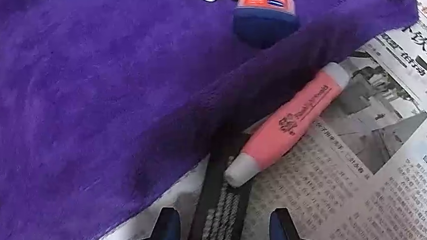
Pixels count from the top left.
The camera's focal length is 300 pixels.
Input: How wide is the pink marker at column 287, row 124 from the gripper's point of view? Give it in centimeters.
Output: Approx. 1.6 centimeters
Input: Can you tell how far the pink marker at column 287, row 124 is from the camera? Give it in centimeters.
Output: Approx. 12.7 centimeters
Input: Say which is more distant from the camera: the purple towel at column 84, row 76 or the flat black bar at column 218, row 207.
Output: The purple towel
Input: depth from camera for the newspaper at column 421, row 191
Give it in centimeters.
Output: Approx. 12.8 centimeters
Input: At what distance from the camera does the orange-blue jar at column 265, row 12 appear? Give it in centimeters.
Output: Approx. 14.5 centimeters
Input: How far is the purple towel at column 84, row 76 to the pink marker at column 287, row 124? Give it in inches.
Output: Approx. 4.7 inches
